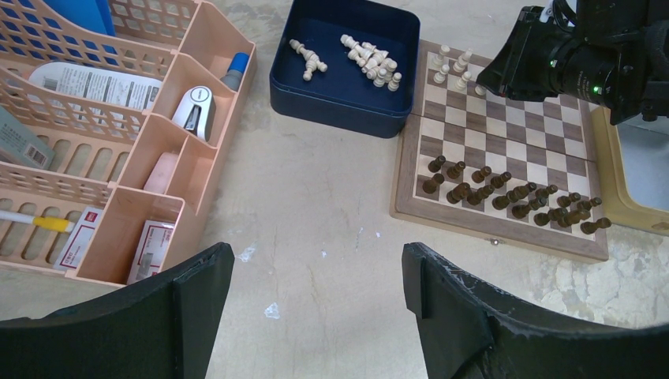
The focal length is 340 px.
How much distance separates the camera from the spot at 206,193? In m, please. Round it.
0.37 metres
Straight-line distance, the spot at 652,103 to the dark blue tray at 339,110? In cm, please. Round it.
30 centimetres
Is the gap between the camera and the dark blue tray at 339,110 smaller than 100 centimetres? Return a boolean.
true
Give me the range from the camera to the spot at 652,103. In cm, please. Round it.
28 centimetres
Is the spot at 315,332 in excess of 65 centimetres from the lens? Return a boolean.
false
